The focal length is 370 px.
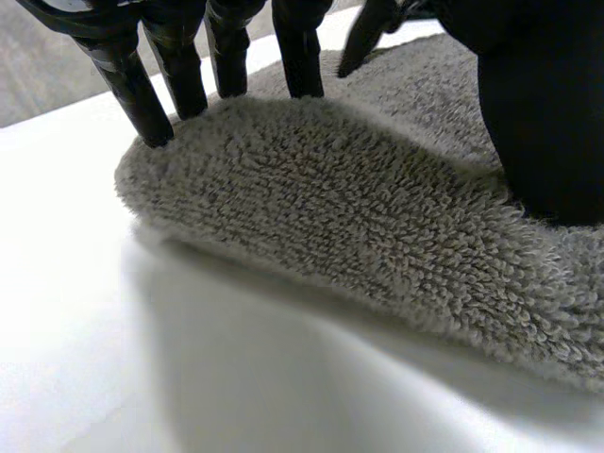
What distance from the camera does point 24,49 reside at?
463 mm

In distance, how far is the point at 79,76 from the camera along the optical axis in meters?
0.51

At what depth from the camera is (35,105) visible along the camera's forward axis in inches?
19.35

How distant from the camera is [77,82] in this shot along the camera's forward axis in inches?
20.15

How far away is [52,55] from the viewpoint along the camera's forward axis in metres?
0.48

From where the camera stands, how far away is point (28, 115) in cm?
49.1

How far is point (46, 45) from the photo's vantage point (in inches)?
18.67

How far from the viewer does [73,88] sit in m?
0.51

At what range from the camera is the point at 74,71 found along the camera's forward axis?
0.50 meters
